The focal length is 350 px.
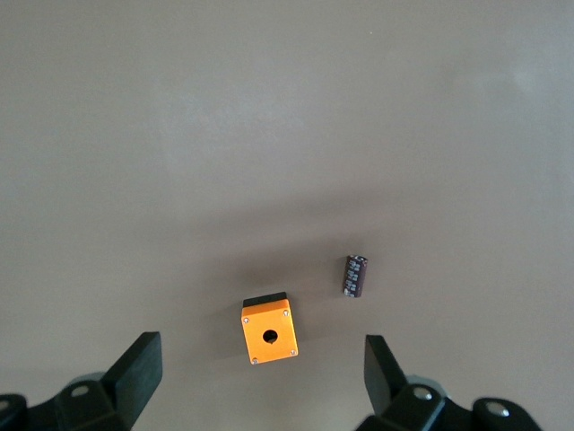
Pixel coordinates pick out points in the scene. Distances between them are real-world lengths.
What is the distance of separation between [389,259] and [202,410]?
40.9 centimetres

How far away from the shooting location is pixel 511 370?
628mm

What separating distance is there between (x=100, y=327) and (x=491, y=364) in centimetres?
67.6

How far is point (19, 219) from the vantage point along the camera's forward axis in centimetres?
50.6

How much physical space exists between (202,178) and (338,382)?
415 millimetres

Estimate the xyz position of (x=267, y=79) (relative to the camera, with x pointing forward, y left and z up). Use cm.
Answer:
(50.3, 3.1, 19.9)

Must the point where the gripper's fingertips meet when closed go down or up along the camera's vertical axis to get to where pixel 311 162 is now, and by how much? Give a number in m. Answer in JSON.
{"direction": "up", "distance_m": 0.142}

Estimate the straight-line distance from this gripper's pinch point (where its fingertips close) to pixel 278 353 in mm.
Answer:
386

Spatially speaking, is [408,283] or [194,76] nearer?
[194,76]

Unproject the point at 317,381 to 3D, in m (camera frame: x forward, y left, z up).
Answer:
(0.597, -0.048, -0.284)

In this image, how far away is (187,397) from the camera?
58.1 cm

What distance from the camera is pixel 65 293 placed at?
1.742 feet

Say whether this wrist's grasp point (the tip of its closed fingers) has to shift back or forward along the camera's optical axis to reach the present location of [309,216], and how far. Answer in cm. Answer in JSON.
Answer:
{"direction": "forward", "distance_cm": 38.1}

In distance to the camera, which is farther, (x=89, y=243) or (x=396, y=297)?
(x=396, y=297)

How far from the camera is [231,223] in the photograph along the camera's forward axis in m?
0.535

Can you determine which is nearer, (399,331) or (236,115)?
(236,115)

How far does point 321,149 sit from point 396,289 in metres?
0.265

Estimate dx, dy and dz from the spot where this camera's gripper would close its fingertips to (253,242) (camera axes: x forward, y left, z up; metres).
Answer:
(0.380, 0.045, 0.019)

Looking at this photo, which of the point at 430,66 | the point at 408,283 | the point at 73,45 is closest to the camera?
the point at 73,45

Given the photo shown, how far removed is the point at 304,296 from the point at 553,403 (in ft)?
1.734

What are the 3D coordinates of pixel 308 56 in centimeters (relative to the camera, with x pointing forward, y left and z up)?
(50.2, -2.7, 23.3)

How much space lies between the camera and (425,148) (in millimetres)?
542

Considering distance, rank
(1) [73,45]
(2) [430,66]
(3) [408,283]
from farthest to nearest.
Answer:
1. (3) [408,283]
2. (2) [430,66]
3. (1) [73,45]

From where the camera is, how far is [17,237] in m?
0.510

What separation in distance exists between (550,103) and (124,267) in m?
0.717

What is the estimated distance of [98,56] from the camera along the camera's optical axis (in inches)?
18.79

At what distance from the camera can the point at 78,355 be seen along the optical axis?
551 millimetres
